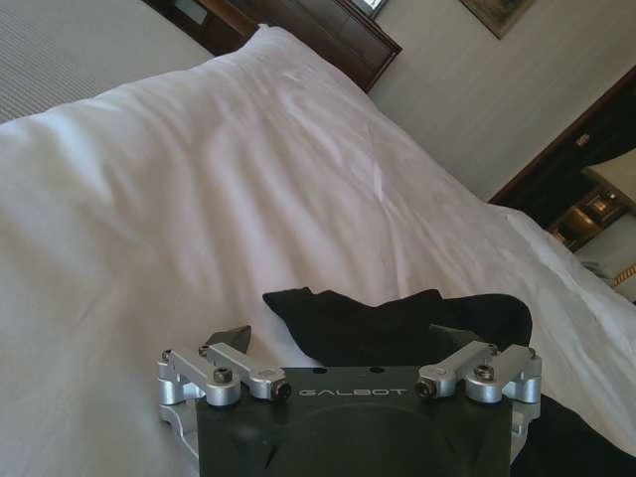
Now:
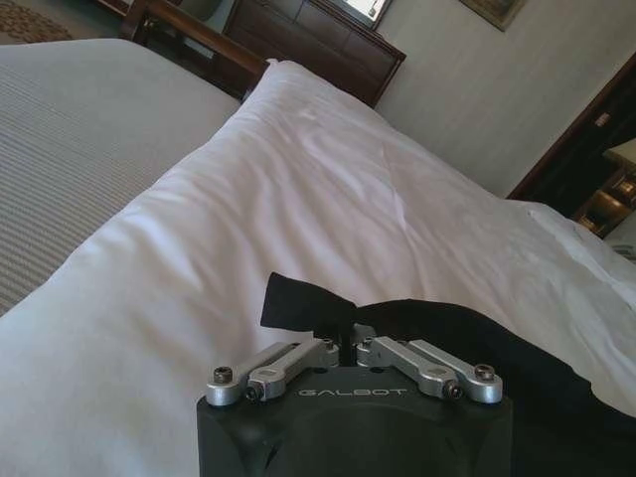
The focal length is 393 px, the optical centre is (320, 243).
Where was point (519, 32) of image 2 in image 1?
[515, 41]
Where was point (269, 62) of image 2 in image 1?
[260, 26]
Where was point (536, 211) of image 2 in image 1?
[513, 216]
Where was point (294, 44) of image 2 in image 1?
[290, 20]
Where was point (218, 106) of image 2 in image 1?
[198, 62]
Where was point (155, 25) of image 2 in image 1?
out of view
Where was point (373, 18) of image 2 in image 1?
[373, 6]
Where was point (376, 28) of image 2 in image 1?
[375, 17]
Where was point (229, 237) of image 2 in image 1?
[168, 159]
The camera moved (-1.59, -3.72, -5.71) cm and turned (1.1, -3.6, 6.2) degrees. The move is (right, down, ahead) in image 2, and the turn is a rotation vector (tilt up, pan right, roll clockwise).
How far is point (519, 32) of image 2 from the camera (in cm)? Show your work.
Same point in image 1: (515, 41)
Lens distortion: small
Corrected for the turn = (515, 41) rotated by (-1.1, 3.6, -6.2) degrees = (521, 23)
Parallax in y = 23 - 32 = -9 px, too small to triangulate
Estimated depth: about 296.8 cm
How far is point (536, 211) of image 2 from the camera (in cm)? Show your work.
Same point in image 1: (513, 216)
Lens distortion: small
Corrected for the turn = (513, 216) rotated by (-1.1, 3.6, -6.2) degrees = (540, 200)
Parallax in y = 200 - 211 = -11 px
Pixels from centre = 200 - 243 = -43 px
Depth = (focal length * move down - pixels from centre * move ahead) / parallax = (393 * (-3.72) - (-43) * (-5.71)) / (-11) = (-1461.96 - 245.53) / (-11) = -1707.49 / (-11) = 155.2 cm
